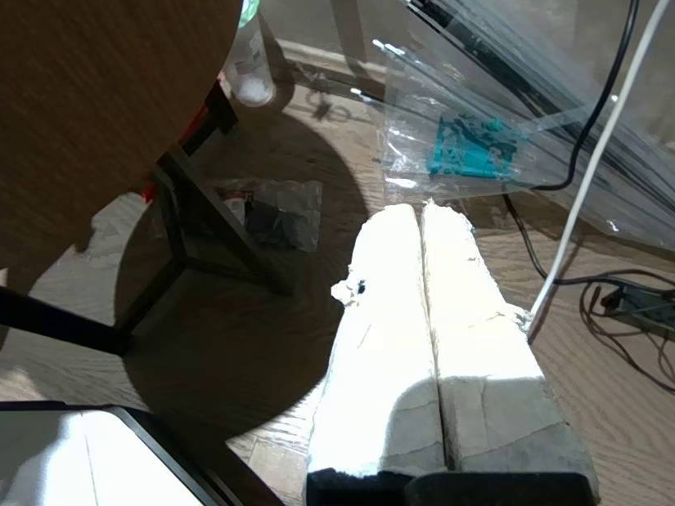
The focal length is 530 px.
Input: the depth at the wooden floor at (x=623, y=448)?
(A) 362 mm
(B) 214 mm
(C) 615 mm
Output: C
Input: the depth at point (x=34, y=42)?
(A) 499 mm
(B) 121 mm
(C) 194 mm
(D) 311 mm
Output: C
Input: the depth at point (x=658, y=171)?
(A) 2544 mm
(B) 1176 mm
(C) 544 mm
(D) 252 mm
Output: C
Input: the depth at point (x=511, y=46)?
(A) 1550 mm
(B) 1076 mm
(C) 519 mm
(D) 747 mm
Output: C
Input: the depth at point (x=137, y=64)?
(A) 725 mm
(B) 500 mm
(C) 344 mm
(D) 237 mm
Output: D
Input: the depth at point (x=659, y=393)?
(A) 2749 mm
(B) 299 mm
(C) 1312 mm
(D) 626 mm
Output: D
